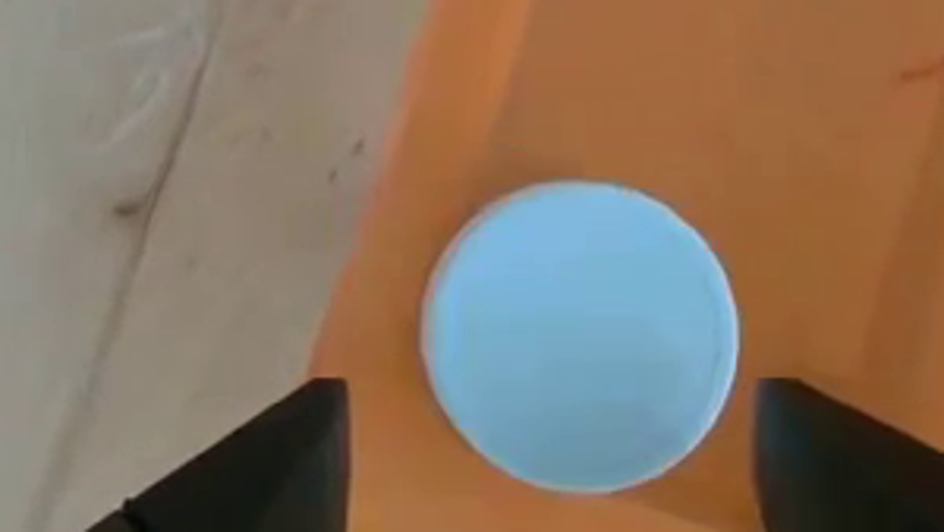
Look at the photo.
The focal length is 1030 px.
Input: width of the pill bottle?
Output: Just about 1.4 inches.
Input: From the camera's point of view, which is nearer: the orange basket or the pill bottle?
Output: The pill bottle sits closer.
